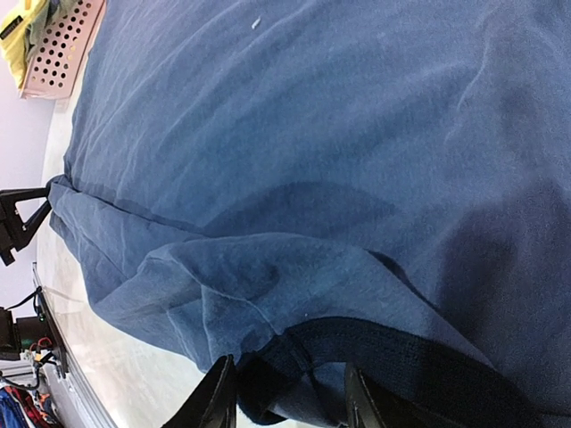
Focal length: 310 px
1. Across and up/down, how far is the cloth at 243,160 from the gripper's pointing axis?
left: 2.0 cm and up: 5.3 cm
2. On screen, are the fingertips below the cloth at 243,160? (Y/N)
Y
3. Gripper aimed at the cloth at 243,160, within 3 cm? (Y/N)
N
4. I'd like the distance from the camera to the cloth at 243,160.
about 13.3 cm
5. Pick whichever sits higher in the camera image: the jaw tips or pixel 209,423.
the jaw tips
